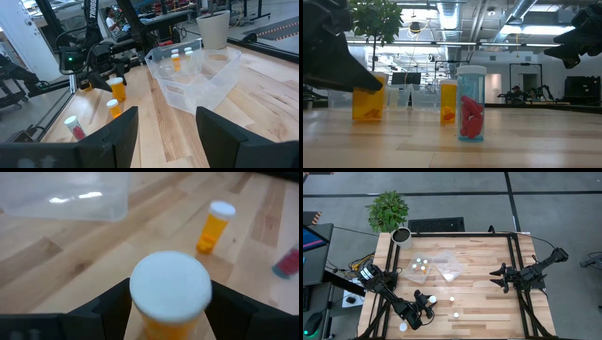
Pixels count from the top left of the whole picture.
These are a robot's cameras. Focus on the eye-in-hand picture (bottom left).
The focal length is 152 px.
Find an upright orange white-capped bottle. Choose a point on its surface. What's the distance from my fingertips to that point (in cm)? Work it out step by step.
Where the fingertips would meet: pixel (164, 283), depth ≈ 11.0 cm
Upright orange white-capped bottle: pixel (170, 294), depth ≈ 7.9 cm
Forward = object depth − fingertip depth = 7.9 − 11.0 = -3.1 cm
Right of the fingertips ≈ 0.0 cm
Down from the fingertips ≈ 0.0 cm
Total distance = √(forward² + right² + down²) = √((-3.1)² + 0.0² + 0.0²) = 3.1 cm
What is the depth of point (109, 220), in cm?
22.5
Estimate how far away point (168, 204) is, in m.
0.276
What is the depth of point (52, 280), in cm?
15.0
